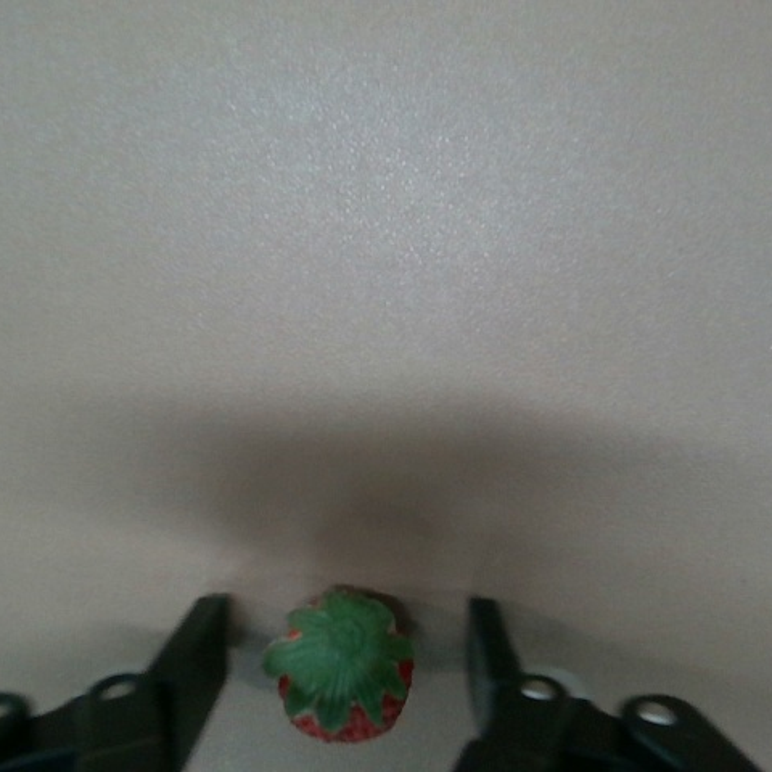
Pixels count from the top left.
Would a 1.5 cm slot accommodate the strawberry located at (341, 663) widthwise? no
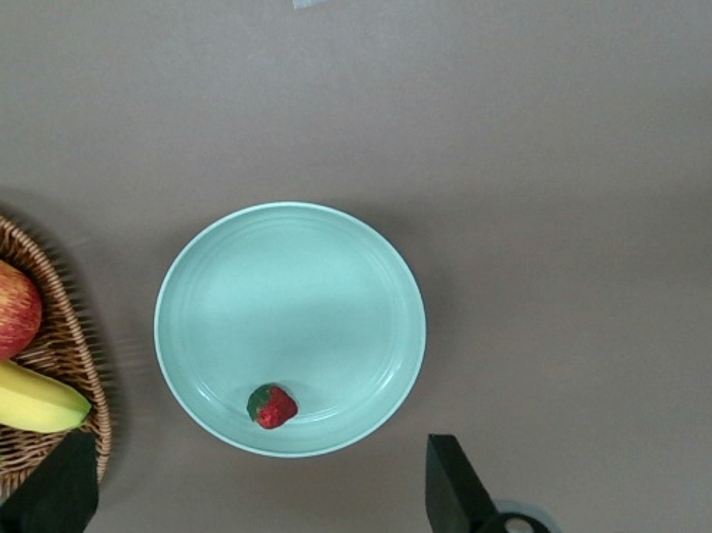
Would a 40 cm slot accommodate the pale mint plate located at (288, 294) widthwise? yes
